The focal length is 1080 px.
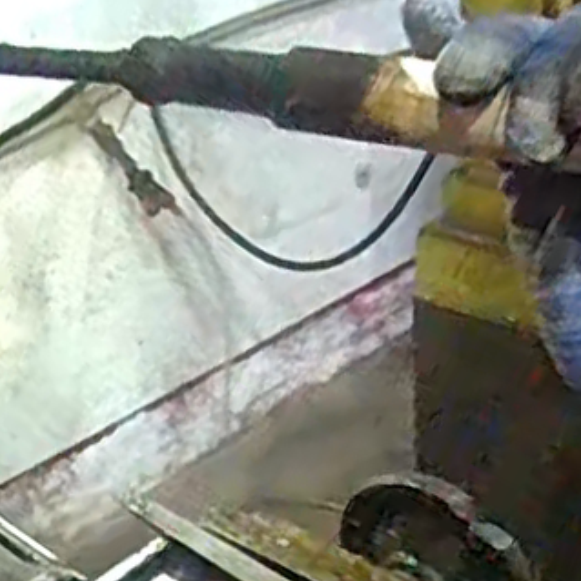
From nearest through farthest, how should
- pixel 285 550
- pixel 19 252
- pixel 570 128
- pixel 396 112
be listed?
pixel 570 128 < pixel 396 112 < pixel 285 550 < pixel 19 252

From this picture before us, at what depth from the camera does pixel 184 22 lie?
2327 mm

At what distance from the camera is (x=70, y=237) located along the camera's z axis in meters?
1.931

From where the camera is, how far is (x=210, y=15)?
2.393 metres

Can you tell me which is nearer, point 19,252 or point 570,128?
point 570,128

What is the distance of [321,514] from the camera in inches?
95.80

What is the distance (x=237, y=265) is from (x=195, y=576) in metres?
1.606

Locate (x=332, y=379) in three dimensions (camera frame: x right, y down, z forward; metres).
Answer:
(0.100, 0.218, 2.625)

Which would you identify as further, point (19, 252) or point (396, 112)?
point (19, 252)

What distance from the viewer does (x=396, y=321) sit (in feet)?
8.843

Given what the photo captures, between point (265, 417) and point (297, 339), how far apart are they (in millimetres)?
198

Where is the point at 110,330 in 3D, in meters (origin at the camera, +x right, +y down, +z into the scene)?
(-0.350, 0.078, 2.077)

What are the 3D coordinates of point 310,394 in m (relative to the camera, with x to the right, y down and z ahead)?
(0.046, 0.247, 2.553)

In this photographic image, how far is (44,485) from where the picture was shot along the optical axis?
2069 millimetres

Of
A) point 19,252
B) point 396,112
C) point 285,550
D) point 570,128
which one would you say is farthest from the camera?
point 19,252

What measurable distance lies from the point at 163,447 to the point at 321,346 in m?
0.508

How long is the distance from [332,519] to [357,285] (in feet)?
1.802

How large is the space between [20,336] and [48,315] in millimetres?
64

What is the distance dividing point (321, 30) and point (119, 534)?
3.949ft

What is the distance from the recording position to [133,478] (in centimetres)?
219.3

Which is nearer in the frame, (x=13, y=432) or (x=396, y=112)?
(x=396, y=112)

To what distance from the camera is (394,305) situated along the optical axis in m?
2.692

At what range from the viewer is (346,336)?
102.68 inches
